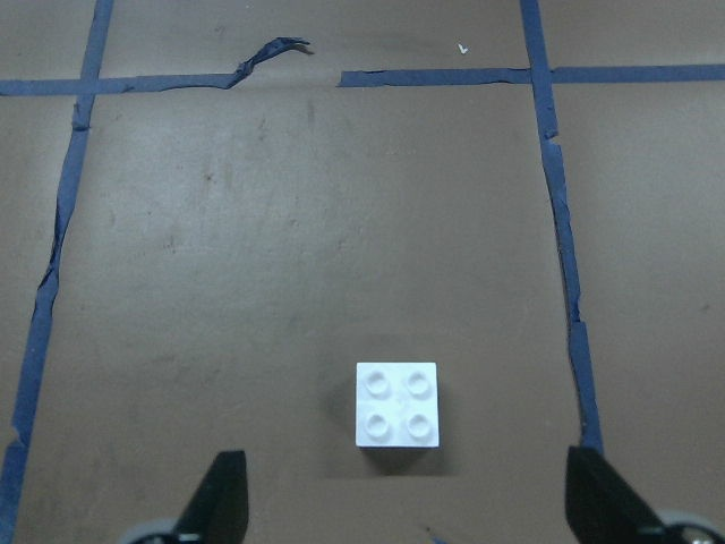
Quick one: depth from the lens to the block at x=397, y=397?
20 cm

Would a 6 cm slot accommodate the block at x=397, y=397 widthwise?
yes

